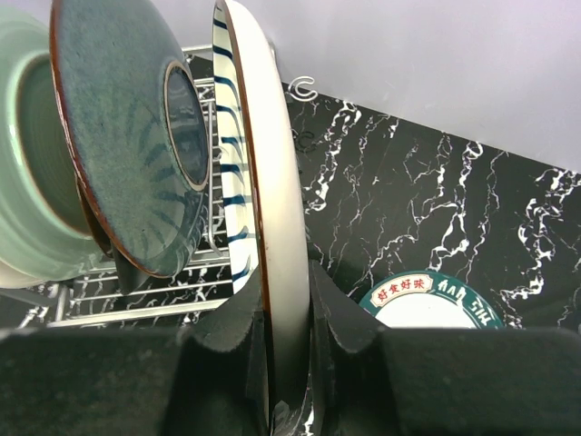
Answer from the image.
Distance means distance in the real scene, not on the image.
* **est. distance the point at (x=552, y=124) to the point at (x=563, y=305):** 0.249 m
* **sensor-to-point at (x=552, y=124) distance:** 0.493 m
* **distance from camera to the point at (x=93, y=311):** 0.500 m
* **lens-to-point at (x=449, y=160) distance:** 0.566 m
